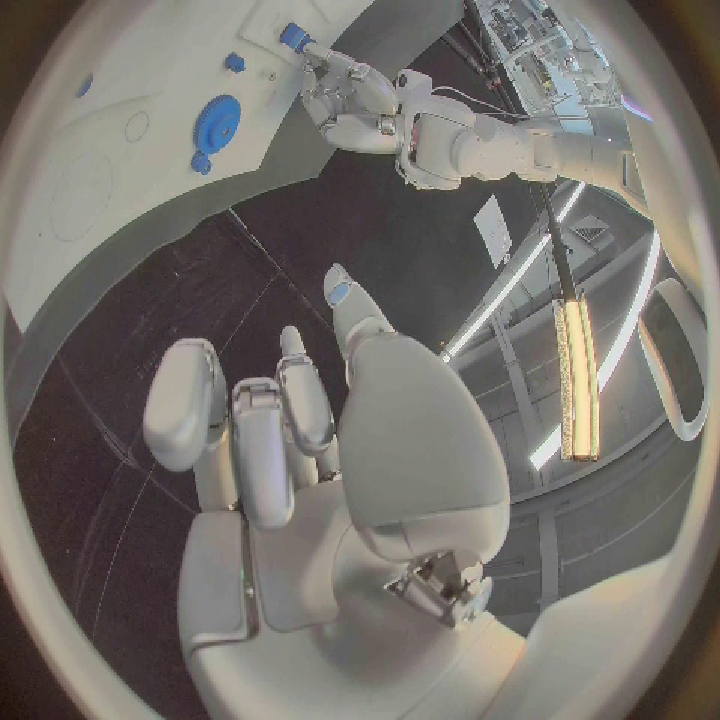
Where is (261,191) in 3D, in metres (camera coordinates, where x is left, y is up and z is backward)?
(0.201, 0.296, -0.362)

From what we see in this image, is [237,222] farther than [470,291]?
No

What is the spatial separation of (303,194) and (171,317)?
2.114 ft

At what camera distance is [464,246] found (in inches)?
37.12

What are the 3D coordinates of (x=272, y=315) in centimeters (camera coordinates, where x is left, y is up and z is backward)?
(35.9, 15.4, -85.1)

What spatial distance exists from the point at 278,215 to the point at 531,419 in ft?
8.034

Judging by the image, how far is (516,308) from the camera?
2.639m

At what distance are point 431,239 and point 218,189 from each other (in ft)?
3.100

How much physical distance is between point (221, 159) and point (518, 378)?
8.493 feet

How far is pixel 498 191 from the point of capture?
813 millimetres

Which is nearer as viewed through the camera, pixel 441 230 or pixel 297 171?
pixel 297 171

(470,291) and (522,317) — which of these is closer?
(470,291)

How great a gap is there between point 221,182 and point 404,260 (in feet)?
2.831

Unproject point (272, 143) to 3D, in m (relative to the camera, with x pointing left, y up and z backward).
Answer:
(0.141, 0.302, -0.261)

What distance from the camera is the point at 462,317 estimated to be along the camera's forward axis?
3.666 ft

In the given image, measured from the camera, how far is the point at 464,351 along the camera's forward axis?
3.014 meters

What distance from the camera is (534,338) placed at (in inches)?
82.73

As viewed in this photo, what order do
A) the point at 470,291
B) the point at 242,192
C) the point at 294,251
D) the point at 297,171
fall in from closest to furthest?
1. the point at 242,192
2. the point at 297,171
3. the point at 294,251
4. the point at 470,291

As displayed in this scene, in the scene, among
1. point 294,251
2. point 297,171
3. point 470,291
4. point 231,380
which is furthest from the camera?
point 470,291

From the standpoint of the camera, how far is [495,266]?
3.325ft

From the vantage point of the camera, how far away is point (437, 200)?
823mm

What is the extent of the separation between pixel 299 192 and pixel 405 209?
48.2 cm

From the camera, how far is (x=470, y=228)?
2.958ft
